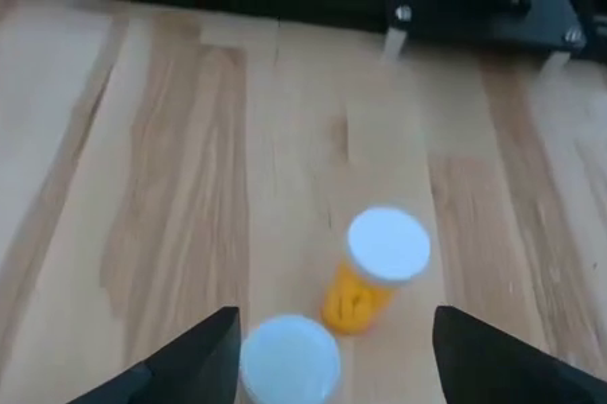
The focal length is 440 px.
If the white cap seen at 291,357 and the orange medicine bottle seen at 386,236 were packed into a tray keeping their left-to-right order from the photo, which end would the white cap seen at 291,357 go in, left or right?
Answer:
left
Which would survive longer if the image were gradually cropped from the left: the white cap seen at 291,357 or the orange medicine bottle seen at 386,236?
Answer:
the orange medicine bottle
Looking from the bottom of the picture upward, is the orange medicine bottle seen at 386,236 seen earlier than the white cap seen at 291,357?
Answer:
no
